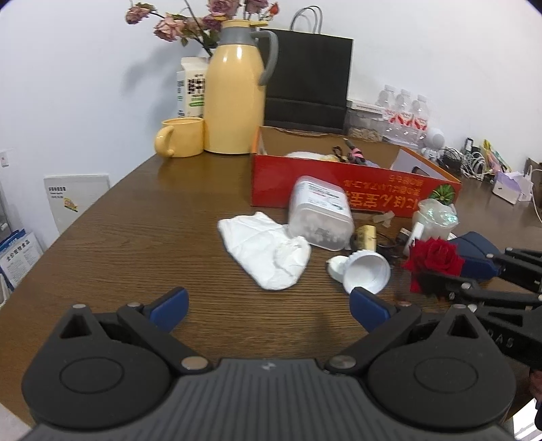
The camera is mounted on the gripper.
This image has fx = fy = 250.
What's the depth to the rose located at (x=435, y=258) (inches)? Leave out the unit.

6.9

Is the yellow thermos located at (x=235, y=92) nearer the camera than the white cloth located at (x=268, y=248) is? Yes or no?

no

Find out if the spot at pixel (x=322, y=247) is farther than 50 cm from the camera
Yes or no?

no

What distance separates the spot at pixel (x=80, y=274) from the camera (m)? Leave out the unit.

0.194

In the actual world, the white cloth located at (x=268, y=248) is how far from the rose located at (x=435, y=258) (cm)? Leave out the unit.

15.2

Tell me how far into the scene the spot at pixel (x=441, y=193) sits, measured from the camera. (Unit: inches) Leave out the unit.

12.5

